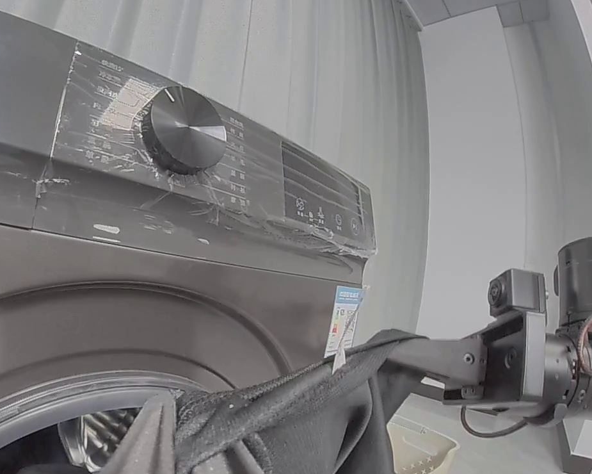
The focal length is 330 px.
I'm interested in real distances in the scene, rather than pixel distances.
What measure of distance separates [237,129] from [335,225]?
15.1 cm

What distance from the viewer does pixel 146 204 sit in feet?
0.620

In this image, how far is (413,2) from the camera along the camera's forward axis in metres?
2.752

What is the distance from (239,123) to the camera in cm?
26.4

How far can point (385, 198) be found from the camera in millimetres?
1948

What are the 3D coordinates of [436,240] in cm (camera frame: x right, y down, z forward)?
(107.1, 3.0, 260.5)

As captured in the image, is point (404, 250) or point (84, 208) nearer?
point (84, 208)

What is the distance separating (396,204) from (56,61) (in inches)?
82.39

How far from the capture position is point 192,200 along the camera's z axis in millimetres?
213

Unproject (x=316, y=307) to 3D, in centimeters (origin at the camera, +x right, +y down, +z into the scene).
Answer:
(2.2, 7.2, 35.2)

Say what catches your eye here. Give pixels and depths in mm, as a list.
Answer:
- laundry basket [420,449]: 892 mm

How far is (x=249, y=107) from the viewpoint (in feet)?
3.402

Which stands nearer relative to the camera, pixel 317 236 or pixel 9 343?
pixel 9 343

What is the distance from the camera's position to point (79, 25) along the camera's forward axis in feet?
1.918

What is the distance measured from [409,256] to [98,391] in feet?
7.512

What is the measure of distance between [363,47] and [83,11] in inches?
65.54

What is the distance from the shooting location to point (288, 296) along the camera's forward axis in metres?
0.313

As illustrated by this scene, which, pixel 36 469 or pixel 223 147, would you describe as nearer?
pixel 223 147
